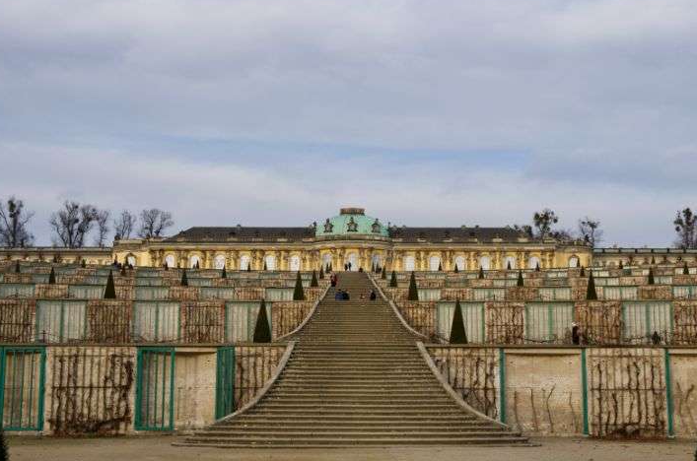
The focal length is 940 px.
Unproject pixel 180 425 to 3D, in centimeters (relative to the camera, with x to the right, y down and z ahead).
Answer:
(-454, 528, 2547)

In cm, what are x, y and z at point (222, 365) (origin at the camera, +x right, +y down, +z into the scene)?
(-347, 373, 2587)

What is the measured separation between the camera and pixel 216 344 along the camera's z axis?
1020 inches

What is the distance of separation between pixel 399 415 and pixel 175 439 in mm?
5687

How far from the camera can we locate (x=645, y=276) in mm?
53289

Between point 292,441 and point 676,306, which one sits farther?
point 676,306

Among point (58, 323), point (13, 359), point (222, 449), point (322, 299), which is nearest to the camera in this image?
point (222, 449)

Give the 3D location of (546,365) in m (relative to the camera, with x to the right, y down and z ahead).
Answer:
(5.53, 3.78, 26.19)

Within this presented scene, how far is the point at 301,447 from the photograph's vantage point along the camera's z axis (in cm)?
2150

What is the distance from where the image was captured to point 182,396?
2560 cm

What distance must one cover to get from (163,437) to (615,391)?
12.3 meters

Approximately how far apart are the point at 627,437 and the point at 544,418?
88.0 inches

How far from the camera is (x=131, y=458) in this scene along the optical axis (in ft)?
65.3

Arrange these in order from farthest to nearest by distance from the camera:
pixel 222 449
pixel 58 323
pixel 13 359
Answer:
pixel 58 323
pixel 13 359
pixel 222 449

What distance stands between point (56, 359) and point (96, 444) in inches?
129

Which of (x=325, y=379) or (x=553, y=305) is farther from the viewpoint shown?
(x=553, y=305)

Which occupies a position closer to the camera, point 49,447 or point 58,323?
point 49,447

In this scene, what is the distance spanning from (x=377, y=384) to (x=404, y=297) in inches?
708

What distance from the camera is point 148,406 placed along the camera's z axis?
83.4ft

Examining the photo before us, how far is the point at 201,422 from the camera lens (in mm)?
25504

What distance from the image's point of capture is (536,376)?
26172mm

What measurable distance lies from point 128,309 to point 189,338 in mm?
2356

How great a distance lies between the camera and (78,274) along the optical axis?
183 feet
